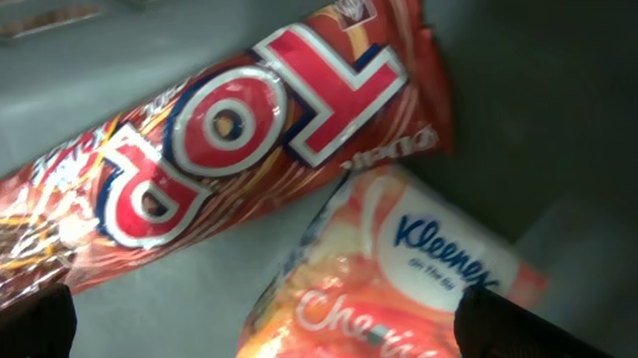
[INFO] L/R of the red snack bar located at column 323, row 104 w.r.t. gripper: right
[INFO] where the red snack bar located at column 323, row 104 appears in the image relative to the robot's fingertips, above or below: above
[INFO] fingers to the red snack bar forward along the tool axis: 2.4 cm
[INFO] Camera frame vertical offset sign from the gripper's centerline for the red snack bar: up
